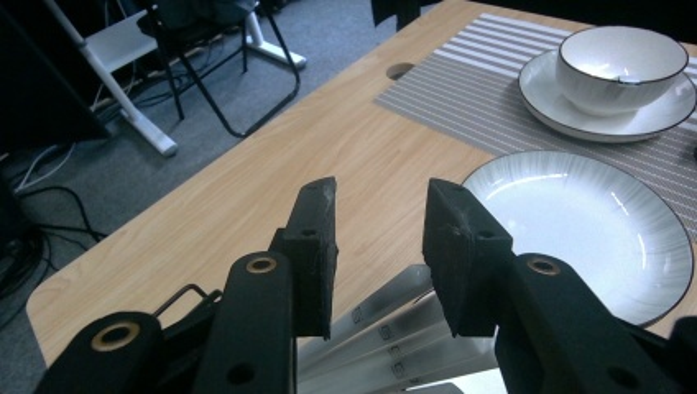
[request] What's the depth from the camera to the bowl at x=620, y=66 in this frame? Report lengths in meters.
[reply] Approximately 0.411 m
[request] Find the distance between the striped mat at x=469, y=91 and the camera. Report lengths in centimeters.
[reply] Approximately 49.2 cm
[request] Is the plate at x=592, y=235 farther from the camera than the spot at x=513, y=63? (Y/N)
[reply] N
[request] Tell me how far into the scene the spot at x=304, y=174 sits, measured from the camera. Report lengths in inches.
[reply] Approximately 17.3 in
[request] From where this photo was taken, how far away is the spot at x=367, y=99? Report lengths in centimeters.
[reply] Approximately 51.7 cm
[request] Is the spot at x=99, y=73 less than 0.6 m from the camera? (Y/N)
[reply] N
